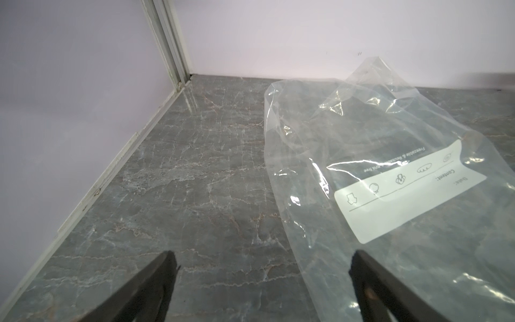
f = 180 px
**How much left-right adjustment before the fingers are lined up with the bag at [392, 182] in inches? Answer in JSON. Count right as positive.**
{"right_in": 6}

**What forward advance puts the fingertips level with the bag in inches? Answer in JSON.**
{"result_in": 5}

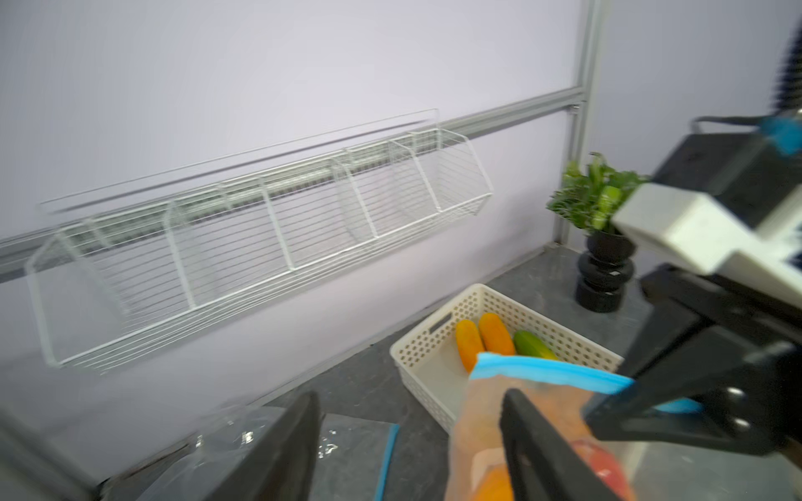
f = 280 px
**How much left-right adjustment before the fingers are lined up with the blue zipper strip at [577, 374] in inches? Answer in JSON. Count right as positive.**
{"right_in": 4}

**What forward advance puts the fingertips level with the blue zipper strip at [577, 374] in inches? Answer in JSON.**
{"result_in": 2}

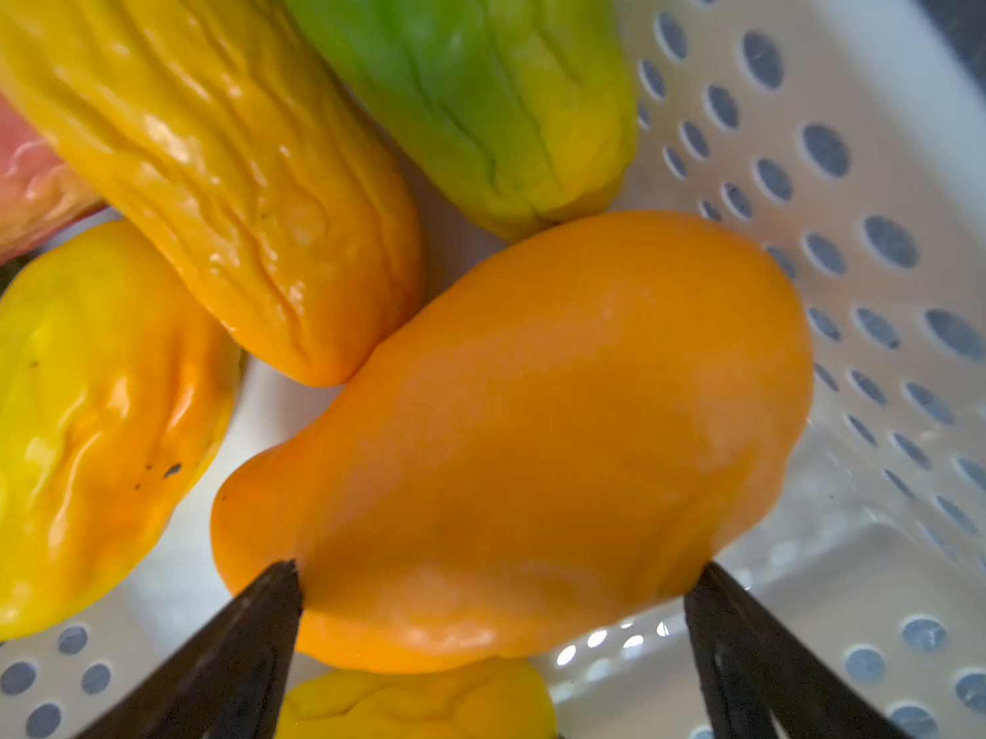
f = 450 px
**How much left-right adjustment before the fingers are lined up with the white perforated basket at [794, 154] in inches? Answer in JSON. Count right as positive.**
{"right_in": 2}

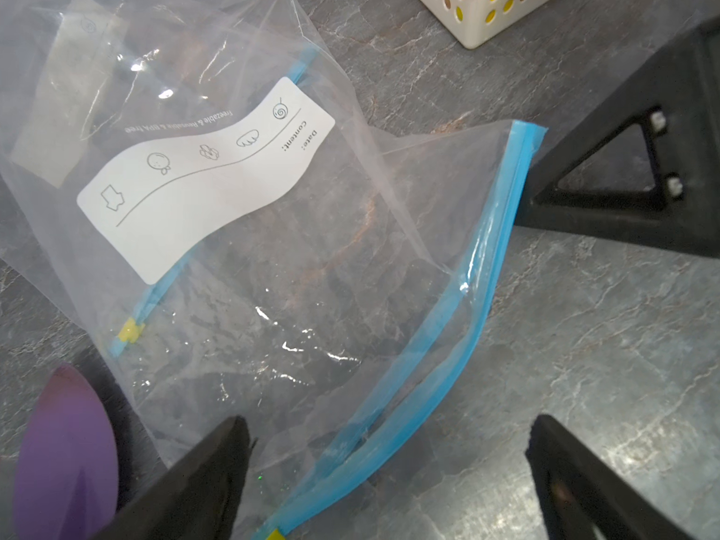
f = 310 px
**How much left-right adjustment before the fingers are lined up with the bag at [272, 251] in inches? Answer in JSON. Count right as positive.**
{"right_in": -3}

